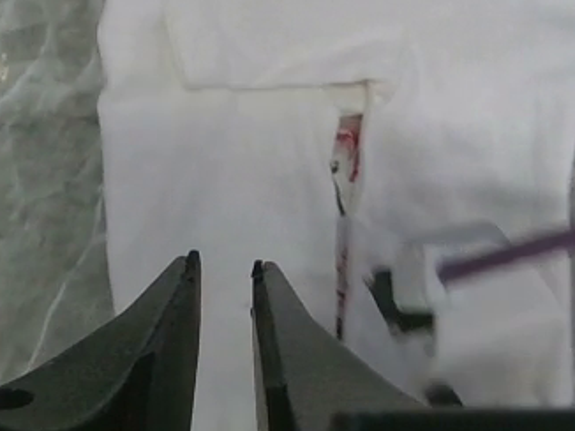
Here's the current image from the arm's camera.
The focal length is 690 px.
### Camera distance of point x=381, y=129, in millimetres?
Estimated at 334 mm.

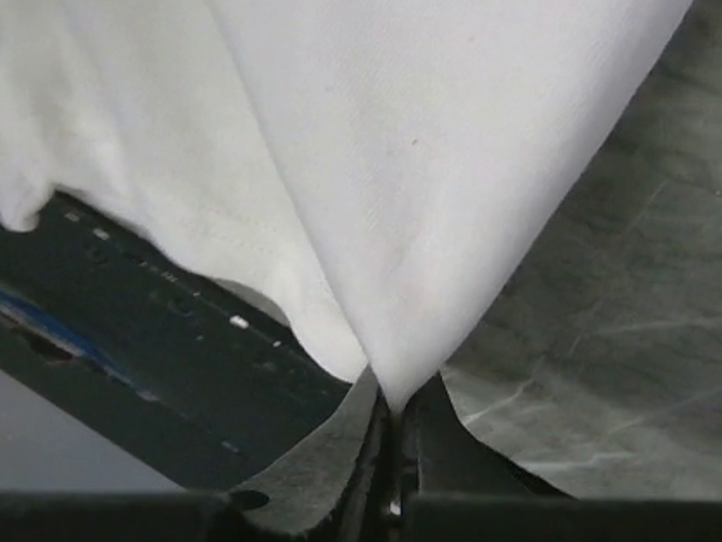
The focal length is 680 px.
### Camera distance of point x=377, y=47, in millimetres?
Estimated at 124 mm.

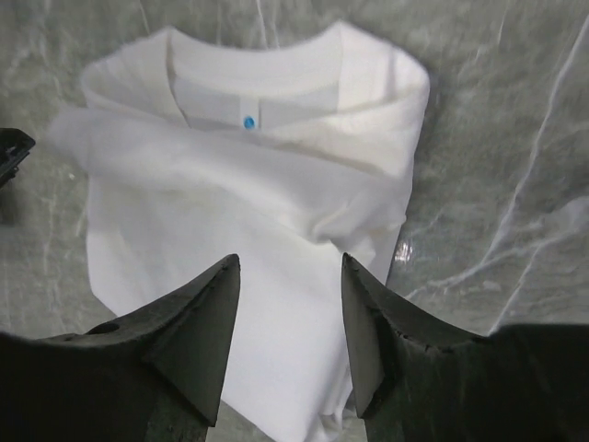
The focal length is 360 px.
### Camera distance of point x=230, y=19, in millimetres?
Estimated at 231 mm.

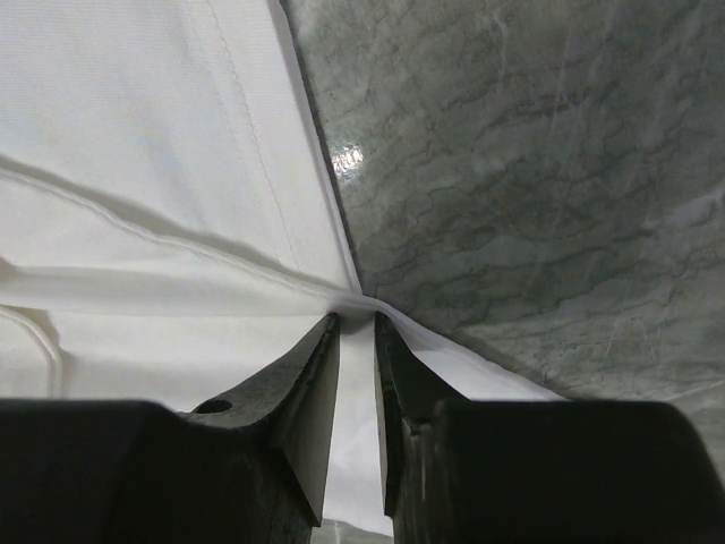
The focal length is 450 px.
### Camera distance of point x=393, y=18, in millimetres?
Estimated at 91 mm.

